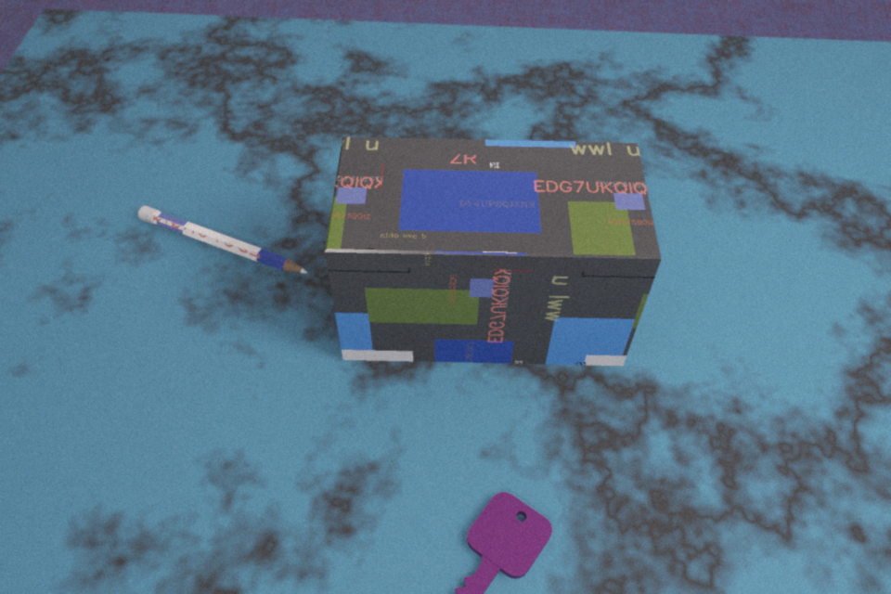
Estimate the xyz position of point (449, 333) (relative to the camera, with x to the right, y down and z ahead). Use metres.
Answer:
(0.002, 0.015, 0.306)

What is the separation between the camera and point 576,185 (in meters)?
0.289

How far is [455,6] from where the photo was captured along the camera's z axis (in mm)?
1894

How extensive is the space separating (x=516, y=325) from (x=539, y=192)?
5.3 centimetres

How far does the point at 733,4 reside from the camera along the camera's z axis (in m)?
1.916

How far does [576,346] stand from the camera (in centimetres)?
31.1

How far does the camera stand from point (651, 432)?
0.996 feet

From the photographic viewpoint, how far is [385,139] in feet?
0.997

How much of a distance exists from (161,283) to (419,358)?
12.7 cm

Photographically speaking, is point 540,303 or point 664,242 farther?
point 664,242

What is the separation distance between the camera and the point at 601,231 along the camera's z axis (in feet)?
0.899

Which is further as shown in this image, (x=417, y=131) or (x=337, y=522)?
(x=417, y=131)

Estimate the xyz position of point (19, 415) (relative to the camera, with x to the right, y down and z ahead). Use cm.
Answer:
(-17.2, 4.8, 30.5)

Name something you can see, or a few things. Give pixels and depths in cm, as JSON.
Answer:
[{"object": "box", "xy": [489, 251], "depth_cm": 26.8}]

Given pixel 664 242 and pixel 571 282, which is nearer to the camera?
pixel 571 282

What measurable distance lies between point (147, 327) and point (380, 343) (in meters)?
0.107

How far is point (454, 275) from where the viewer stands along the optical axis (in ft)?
0.907

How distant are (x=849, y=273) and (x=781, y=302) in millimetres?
41
